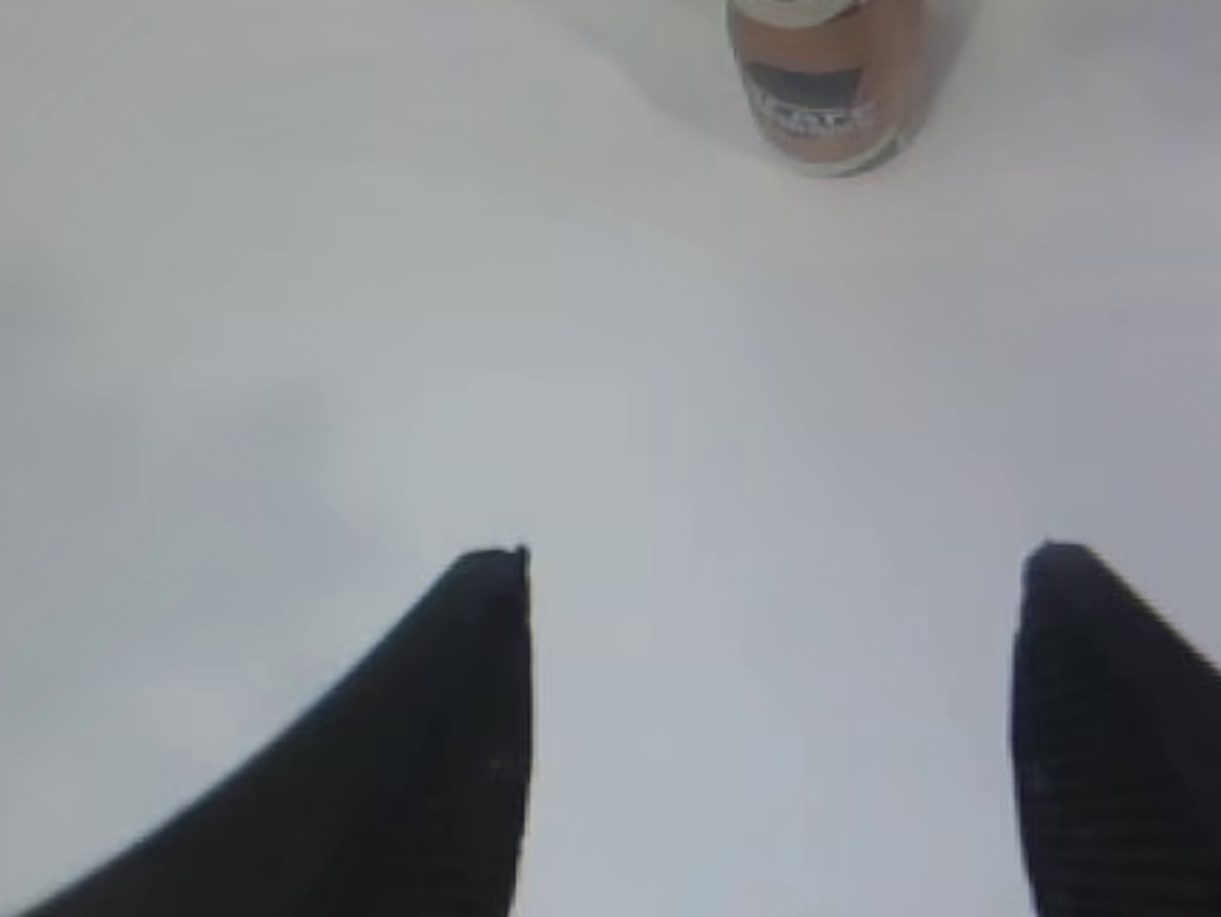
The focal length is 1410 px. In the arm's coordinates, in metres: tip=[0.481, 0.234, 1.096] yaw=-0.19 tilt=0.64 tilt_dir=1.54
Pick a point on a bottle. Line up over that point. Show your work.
Bottle: pixel (829, 7)
Going straight down, the gripper lands at: (881, 654)
Error right in the picture ≈ -0.006 m
Error up in the picture ≈ 0.159 m
Picture right, in the arm's axes = (cos(yaw), sin(yaw)) = (cos(-0.19), sin(-0.19)) = (0.982, -0.189)
Picture up, in the arm's axes = (-sin(yaw), cos(yaw)) = (0.189, 0.982)
Move = error right * picture right + error up * picture up = -0.006 * (0.982, -0.189) + 0.159 * (0.189, 0.982) = (0.024, 0.157) m
Goal = tip + move = (0.481, 0.234) + (0.024, 0.157) = (0.505, 0.391) m
Length of the move = sqrt(0.024^2 + 0.157^2) = 0.159 m
Lined up before the move (within 0.02 m)? 0.159 >= 0.02, so no
